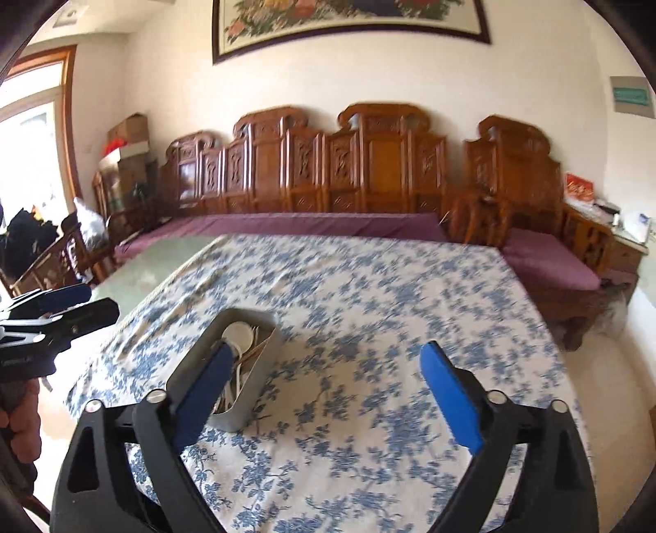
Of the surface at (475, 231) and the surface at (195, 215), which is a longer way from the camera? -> surface at (195, 215)
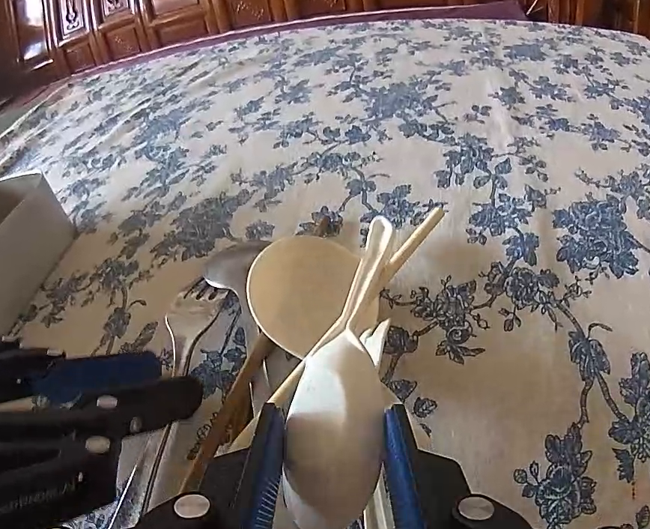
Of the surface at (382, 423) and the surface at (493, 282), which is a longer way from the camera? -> surface at (493, 282)
